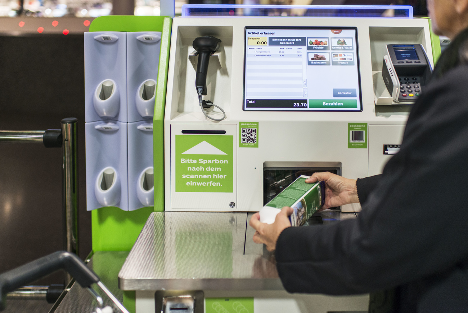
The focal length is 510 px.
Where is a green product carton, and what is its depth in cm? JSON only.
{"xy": [296, 201], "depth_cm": 128.0}
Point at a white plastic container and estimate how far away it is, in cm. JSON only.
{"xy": [106, 76], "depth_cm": 173.7}
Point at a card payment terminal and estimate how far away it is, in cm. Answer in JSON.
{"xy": [405, 71], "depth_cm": 153.8}
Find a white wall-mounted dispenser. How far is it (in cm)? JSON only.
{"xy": [106, 164], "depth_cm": 177.1}
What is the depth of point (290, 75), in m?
1.540
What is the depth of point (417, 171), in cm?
92.9
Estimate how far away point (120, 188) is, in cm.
176.1
